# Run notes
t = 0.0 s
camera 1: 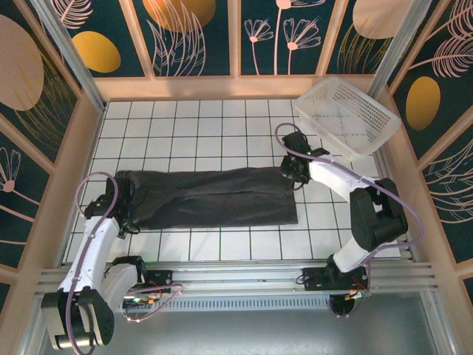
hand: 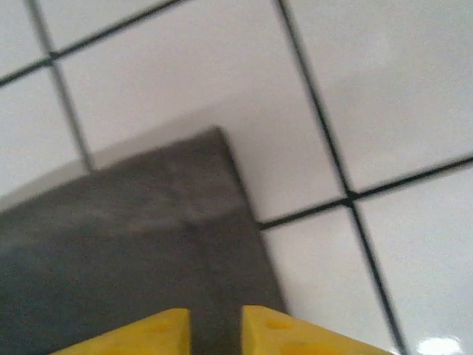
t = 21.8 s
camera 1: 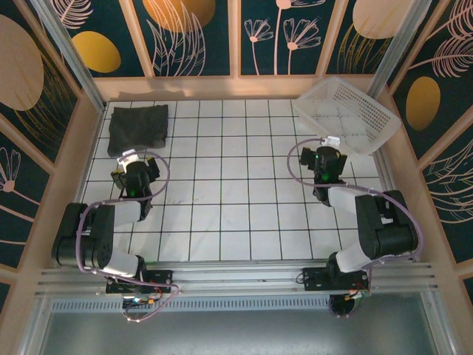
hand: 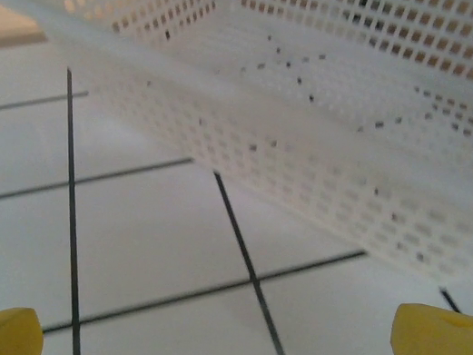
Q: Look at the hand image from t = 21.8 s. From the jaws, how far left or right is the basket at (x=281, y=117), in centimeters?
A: Just about 2.5 cm to the right.
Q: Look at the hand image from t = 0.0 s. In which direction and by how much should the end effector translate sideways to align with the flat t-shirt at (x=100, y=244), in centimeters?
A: About 5.1 cm to the left, I think.
